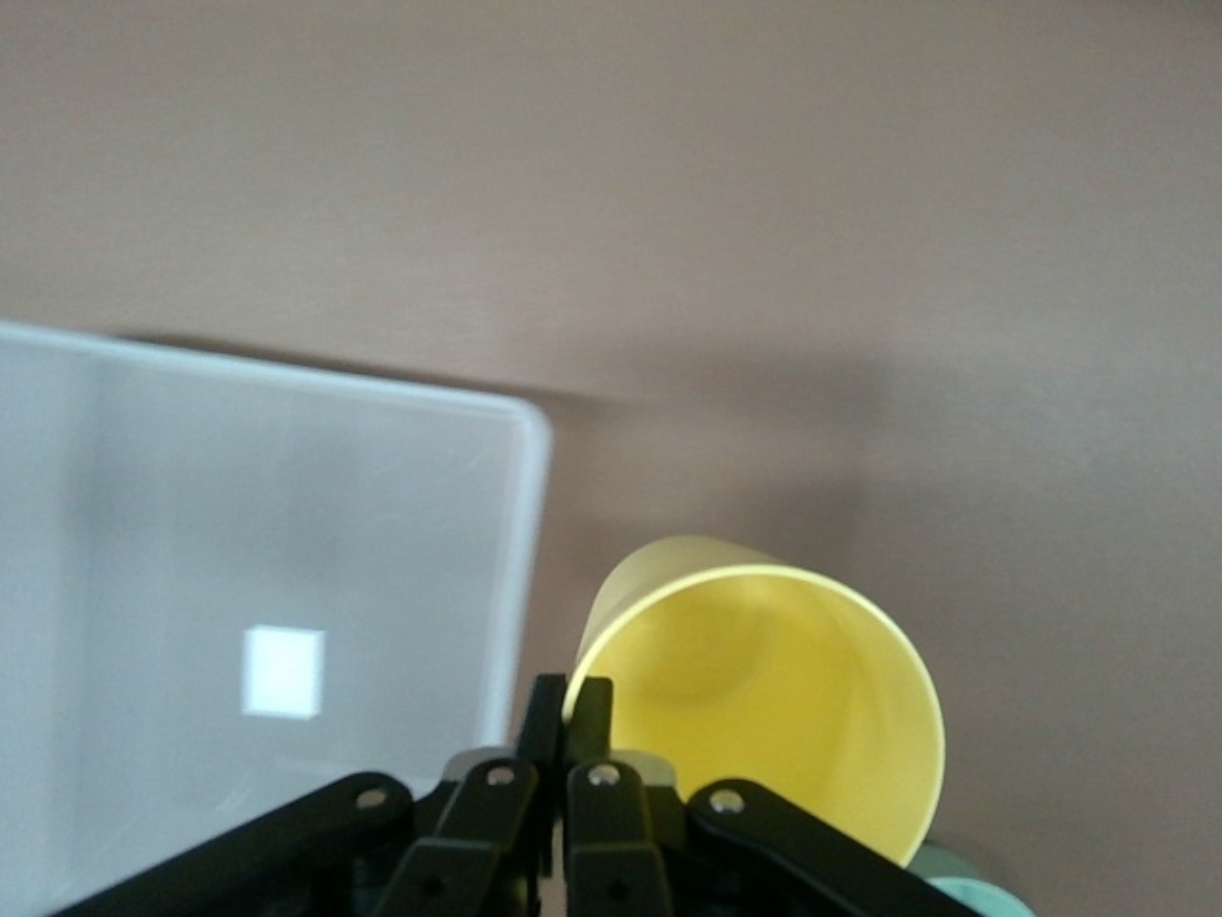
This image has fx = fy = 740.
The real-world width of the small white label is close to 3.9 cm.
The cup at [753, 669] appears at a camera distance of 22.8 cm.
